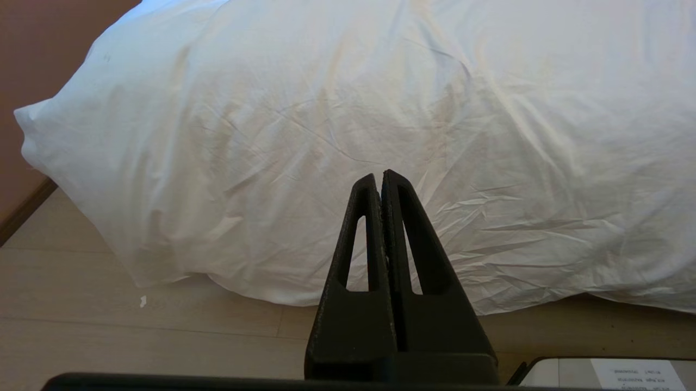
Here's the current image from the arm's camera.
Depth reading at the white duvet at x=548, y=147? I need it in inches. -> 15.7
